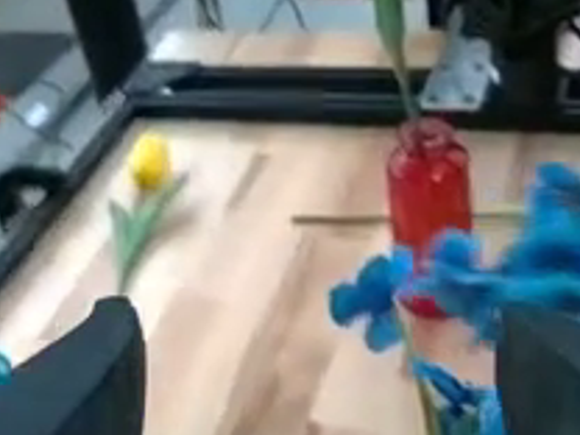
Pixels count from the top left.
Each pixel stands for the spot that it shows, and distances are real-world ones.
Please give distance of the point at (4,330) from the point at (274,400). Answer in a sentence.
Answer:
It's about 22.0 cm.
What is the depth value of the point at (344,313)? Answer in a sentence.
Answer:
I'd estimate 31.4 cm.
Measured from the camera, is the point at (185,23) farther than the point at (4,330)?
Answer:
Yes.
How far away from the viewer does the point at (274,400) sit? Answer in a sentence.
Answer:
The camera is 57.4 cm from the point at (274,400).
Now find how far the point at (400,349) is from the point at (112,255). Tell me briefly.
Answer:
Roughly 24.9 cm.
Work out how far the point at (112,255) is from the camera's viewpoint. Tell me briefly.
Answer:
71.1 cm, roughly.
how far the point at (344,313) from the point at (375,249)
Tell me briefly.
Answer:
Approximately 35.9 cm.
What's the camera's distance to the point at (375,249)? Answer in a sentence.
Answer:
It's 67.0 cm away.
